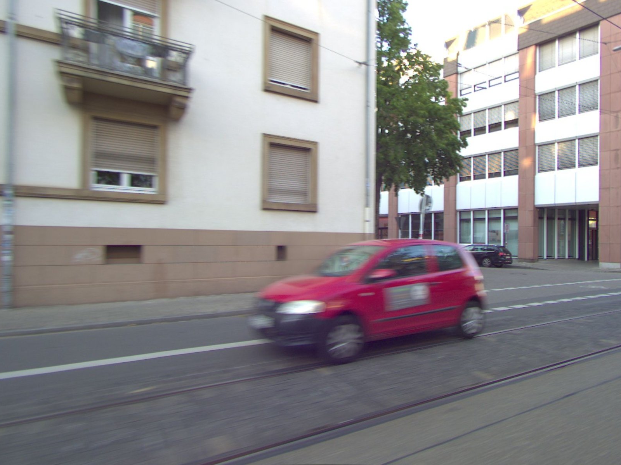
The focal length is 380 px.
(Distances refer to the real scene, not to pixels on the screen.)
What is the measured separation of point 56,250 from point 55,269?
1.34 ft

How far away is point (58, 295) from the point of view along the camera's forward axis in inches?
336

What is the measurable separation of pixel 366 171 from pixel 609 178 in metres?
18.9

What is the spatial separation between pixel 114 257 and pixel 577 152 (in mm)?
26786

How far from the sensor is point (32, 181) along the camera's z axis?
8.32m

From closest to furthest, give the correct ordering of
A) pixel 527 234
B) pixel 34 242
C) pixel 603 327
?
pixel 603 327, pixel 34 242, pixel 527 234

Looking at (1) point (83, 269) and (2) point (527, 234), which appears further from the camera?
(2) point (527, 234)

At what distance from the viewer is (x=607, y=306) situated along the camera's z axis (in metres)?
8.17

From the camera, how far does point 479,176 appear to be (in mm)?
28984

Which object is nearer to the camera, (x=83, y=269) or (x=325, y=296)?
(x=325, y=296)

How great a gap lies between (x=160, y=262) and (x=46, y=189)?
274 cm

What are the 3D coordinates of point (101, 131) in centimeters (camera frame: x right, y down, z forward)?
(-481, -224, 909)

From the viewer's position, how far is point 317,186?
38.2 feet

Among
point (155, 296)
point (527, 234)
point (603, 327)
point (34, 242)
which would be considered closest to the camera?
point (603, 327)

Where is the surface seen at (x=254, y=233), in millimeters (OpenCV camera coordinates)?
(-1539, 32, 10686)

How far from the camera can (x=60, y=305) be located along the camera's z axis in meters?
8.23

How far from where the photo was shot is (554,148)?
81.6ft

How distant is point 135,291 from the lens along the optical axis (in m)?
9.26

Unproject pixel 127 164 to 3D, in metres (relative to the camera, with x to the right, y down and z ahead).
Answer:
(-4.37, -1.56, 9.37)

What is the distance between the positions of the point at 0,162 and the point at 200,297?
15.9ft

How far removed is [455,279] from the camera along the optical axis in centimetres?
578

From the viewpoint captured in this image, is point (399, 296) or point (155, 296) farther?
point (155, 296)

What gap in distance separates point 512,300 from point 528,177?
1990cm
